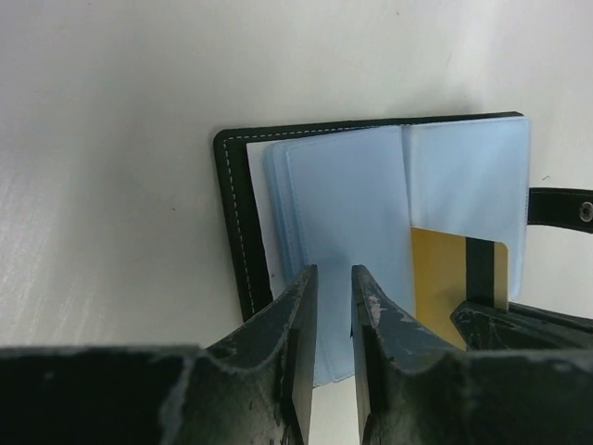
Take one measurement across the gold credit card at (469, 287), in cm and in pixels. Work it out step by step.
True size ≈ 3.8 cm
Edges: (415, 287), (507, 287)
Size in pixels = 507 - 415 = 92 px
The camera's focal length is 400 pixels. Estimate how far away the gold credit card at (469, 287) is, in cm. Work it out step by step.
Depth = focal length · true size / size in pixels = 400 · 3.8 / 92 = 16.5 cm
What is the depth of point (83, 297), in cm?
11.7
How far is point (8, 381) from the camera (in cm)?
3.2
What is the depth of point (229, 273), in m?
0.143
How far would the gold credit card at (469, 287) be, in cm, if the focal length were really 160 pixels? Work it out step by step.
Depth = focal length · true size / size in pixels = 160 · 3.8 / 92 = 6.6 cm
